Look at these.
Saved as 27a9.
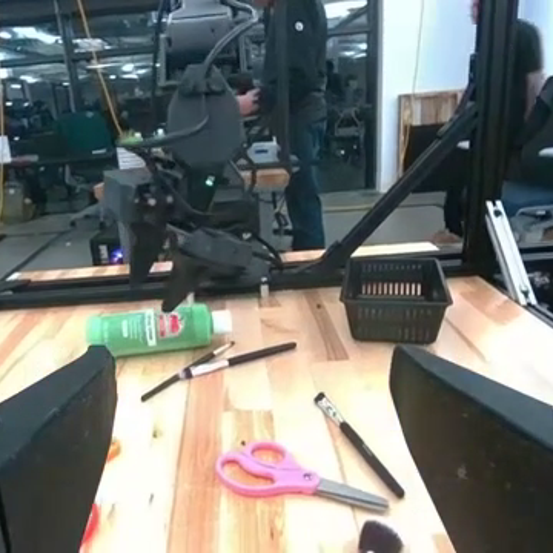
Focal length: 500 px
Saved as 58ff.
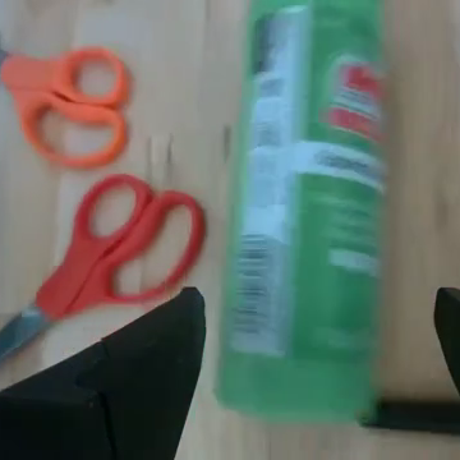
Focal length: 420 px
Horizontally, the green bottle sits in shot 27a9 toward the left.
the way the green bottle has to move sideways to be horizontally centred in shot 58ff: left.
